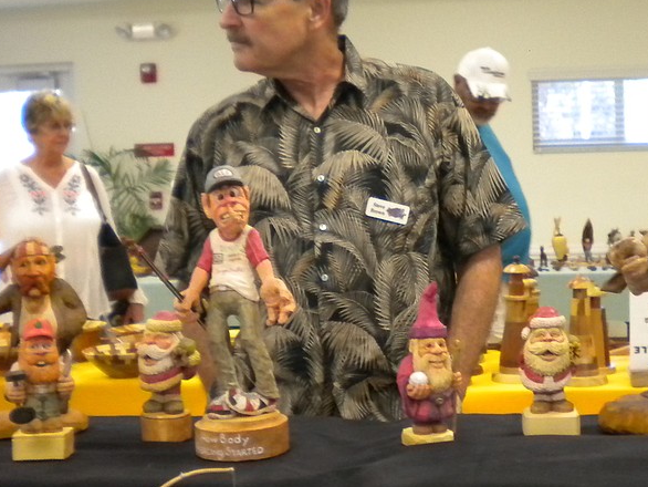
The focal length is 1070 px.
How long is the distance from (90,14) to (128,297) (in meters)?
7.40

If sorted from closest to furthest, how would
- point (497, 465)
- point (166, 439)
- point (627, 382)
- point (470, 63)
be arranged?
point (497, 465) → point (166, 439) → point (627, 382) → point (470, 63)

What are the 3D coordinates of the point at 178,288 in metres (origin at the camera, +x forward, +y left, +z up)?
(1.95, 0.26, -0.08)

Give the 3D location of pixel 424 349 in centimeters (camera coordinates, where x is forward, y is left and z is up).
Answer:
(150, -14, -15)

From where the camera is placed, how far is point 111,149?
33.1ft

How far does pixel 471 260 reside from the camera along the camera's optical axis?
2.00 m

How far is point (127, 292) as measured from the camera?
3156mm

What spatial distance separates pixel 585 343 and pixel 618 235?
4883 millimetres

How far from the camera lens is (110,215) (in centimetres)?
383

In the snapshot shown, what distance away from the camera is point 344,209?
1880 millimetres

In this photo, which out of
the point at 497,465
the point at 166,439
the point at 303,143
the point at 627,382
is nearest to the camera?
the point at 497,465

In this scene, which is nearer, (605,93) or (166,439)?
(166,439)

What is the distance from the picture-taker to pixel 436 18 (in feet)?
30.7

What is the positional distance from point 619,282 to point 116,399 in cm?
214

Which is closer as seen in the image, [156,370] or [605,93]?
[156,370]

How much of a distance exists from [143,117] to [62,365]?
865 cm

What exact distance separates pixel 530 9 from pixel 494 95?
18.3ft

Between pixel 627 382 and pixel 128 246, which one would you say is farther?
pixel 627 382

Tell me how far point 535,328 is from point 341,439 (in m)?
0.34

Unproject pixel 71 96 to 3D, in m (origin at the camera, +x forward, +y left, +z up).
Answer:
(10.21, 2.33, 1.36)

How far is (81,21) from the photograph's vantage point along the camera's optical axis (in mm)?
10112

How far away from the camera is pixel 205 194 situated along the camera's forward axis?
154 centimetres

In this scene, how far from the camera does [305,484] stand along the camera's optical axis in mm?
1329
